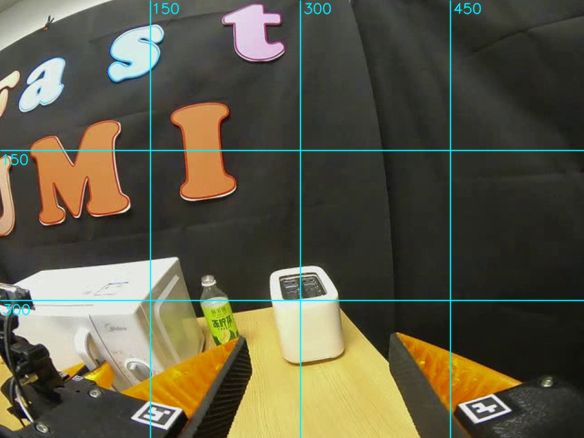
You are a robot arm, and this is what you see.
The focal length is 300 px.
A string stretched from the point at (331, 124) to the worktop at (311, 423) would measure 88.2 cm.
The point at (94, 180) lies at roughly 75.2 cm from the camera.
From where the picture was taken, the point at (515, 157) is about 52.5 cm away.
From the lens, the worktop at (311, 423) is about 35.6 cm away.
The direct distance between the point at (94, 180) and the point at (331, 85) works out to 83.4 cm.
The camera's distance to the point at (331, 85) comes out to 85.9 cm.
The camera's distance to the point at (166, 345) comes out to 40.9 cm.
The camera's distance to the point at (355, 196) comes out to 91.7 cm.
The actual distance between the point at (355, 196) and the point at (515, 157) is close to 51.2 cm.
